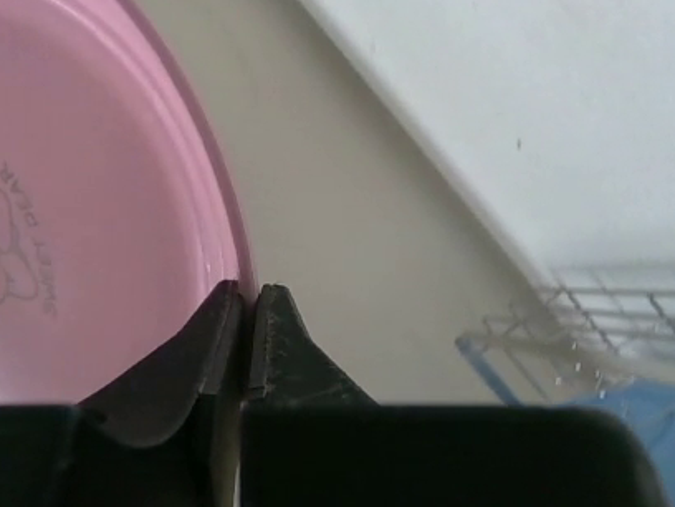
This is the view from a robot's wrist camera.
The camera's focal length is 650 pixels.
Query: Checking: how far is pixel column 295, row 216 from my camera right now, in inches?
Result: 26.6 in.
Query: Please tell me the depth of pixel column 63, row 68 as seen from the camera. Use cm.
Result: 15.8 cm.
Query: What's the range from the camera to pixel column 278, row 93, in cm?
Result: 67.9 cm.
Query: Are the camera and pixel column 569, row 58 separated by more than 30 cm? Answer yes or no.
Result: Yes.
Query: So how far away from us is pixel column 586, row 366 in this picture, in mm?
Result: 713 mm.
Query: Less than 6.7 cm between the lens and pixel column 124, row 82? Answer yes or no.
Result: No.
